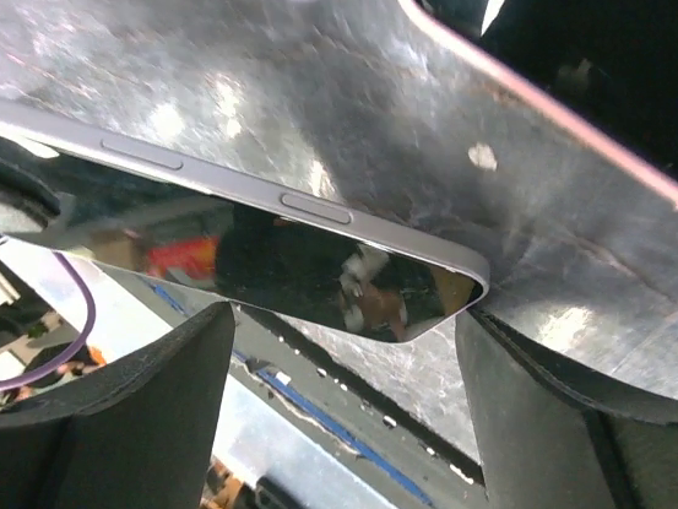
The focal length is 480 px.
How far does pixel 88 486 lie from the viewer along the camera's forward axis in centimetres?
6.8

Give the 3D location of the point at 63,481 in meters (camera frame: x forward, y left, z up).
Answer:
(0.062, 0.035, -0.029)

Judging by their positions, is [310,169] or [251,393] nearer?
[310,169]

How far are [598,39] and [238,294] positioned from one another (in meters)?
0.116

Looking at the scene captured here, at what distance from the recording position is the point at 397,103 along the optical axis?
0.118 meters

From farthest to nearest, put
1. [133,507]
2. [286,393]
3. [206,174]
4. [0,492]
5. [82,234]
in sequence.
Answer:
[286,393] → [82,234] → [206,174] → [133,507] → [0,492]

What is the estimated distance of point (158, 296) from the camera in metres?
0.362

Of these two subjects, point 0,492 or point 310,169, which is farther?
point 310,169

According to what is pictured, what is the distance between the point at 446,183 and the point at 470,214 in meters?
0.010

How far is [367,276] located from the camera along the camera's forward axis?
0.424ft

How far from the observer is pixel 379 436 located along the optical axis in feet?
0.870

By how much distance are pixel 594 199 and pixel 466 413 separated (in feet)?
0.395

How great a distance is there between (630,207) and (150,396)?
0.102 metres

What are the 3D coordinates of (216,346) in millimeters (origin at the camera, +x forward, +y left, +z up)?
(132, 33, -25)

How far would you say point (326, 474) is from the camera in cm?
38.7

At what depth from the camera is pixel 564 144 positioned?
9.7cm

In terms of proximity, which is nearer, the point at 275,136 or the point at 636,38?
the point at 636,38

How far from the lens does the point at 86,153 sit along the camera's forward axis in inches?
4.21

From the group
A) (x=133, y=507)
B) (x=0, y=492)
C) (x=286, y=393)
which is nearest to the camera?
(x=0, y=492)

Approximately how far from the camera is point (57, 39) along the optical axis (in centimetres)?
21.1

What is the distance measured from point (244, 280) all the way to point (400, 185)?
0.175 ft

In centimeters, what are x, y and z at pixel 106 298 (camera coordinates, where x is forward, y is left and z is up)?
(49.7, 23.9, -4.5)

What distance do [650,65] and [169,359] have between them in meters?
0.100
